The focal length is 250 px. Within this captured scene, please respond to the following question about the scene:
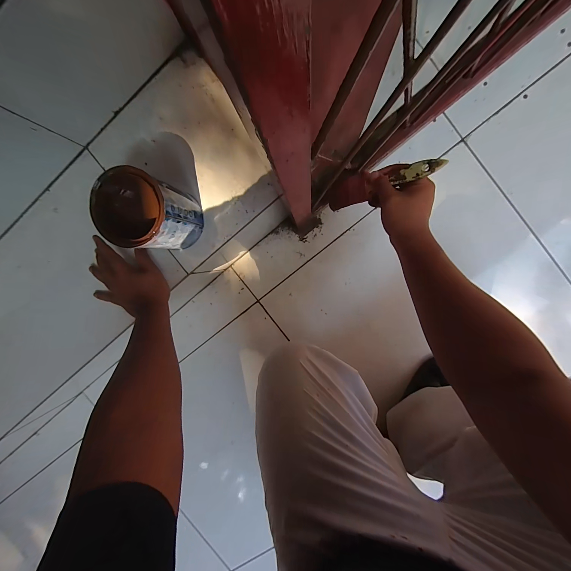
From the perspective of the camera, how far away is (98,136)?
17.50 inches

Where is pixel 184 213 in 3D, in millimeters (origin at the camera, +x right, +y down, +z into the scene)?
(-153, -109, 374)

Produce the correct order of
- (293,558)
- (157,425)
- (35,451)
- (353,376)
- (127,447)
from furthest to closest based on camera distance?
1. (35,451)
2. (353,376)
3. (293,558)
4. (157,425)
5. (127,447)

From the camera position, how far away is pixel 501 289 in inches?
22.80

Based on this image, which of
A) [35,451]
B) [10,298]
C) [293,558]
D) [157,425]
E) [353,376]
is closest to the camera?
[157,425]

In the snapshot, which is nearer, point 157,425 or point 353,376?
point 157,425

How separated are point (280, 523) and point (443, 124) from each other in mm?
805

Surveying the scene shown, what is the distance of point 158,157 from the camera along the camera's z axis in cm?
43.7

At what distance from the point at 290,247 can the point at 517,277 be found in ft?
1.746

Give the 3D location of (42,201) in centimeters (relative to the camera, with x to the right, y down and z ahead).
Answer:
(-45.3, -15.6, 46.1)

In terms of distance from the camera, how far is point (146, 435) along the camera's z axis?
27.1 cm

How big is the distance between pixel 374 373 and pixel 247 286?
1.292 ft

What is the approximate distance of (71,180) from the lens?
46.5cm

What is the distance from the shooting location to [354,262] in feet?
2.012

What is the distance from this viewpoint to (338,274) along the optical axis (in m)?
0.620

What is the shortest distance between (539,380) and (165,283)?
51.6 cm

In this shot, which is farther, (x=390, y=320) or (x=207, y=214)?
(x=390, y=320)

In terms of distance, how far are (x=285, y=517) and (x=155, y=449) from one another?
0.732 feet

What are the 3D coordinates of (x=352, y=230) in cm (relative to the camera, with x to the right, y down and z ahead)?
(16.2, -13.2, 59.7)

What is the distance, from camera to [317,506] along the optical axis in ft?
1.110

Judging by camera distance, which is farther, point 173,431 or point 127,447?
point 173,431

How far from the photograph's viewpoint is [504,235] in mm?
555

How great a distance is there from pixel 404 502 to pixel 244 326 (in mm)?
464
